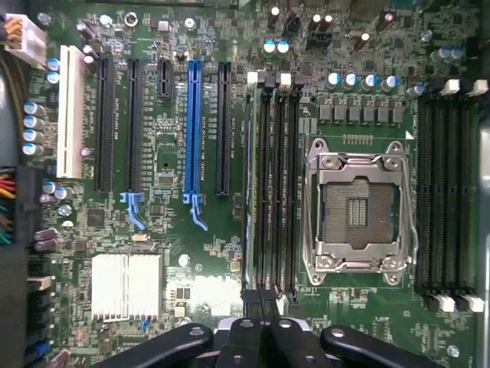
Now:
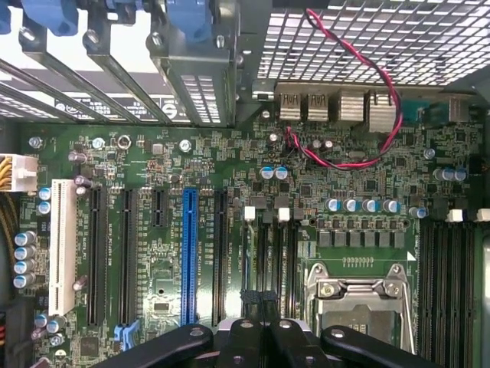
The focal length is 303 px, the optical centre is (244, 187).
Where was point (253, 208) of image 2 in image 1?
[255, 74]
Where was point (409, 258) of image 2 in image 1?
[407, 137]
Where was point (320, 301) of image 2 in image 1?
[321, 172]
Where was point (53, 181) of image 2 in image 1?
[62, 48]
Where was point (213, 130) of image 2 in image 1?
[217, 11]
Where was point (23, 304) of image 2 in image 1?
[32, 170]
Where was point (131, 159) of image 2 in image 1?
[137, 37]
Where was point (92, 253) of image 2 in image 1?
[99, 121]
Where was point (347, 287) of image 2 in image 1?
[348, 160]
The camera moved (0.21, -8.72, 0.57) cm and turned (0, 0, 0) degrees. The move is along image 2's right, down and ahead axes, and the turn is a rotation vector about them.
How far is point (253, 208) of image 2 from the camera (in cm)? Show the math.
In image 1: (255, 74)
Lens distortion: small
With the camera's turn undone = (255, 74) rotated by (0, 0, 0) degrees = (255, 74)
Parallax in y = 74 - 208 = -134 px
Pixels from centre = 74 - 187 = -113 px
Depth = (focal length · move down - pixels from centre · move ahead) / parallax = (303 · (-8.72) - (-113) · 0.57) / (-134) = (-2642.16 - (-64.41)) / (-134) = -2577.75 / (-134) = 19.2 cm
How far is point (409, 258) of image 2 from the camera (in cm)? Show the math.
In image 1: (407, 137)
Lens distortion: small
With the camera's turn undone = (407, 137) rotated by (0, 0, 0) degrees = (407, 137)
Parallax in y = 137 - 258 = -121 px
Pixels from centre = 137 - 187 = -50 px
Depth = (focal length · move down - pixels from centre · move ahead) / parallax = (303 · (-8.72) - (-50) · 0.57) / (-121) = (-2642.16 - (-28.5)) / (-121) = -2613.66 / (-121) = 21.6 cm
